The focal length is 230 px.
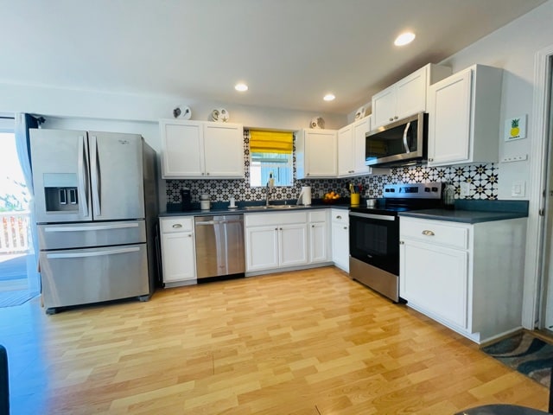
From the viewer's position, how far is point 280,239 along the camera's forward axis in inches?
125

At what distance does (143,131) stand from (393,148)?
3196 mm

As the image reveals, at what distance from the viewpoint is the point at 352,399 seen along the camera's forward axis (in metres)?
1.25

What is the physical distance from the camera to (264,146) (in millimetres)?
3666

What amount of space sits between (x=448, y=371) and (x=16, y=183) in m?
4.66

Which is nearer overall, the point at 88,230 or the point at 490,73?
the point at 490,73

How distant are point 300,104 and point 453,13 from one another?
1996mm

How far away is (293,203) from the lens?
3.84 m

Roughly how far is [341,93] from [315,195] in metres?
1.60

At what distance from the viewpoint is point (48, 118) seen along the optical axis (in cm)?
286

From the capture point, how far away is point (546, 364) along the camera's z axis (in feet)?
4.71

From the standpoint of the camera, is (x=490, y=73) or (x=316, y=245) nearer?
(x=490, y=73)

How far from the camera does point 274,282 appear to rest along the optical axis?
9.68 feet

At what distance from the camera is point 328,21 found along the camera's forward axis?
173cm

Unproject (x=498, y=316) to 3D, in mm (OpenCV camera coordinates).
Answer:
(1683, 824, 1735)

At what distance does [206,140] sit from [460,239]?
293 centimetres

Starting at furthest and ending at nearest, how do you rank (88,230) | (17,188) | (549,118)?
(17,188) → (88,230) → (549,118)

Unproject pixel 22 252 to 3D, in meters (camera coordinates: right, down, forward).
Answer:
(-3.55, 0.62, 3.20)

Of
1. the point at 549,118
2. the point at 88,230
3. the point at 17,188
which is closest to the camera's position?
the point at 549,118

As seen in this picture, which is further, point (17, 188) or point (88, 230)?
point (17, 188)

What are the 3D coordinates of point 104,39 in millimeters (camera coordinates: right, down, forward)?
(-1428, -1392, 1893)

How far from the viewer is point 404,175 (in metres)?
2.90

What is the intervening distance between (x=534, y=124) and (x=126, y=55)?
3451 mm
